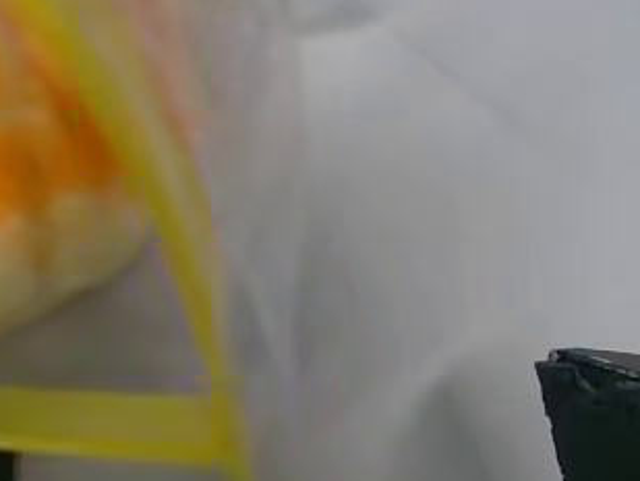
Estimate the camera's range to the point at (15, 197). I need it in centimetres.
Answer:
7.9
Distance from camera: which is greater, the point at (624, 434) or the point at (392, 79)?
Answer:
point at (392, 79)
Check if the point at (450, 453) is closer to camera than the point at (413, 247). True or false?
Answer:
True
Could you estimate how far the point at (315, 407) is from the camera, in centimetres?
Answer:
12.2
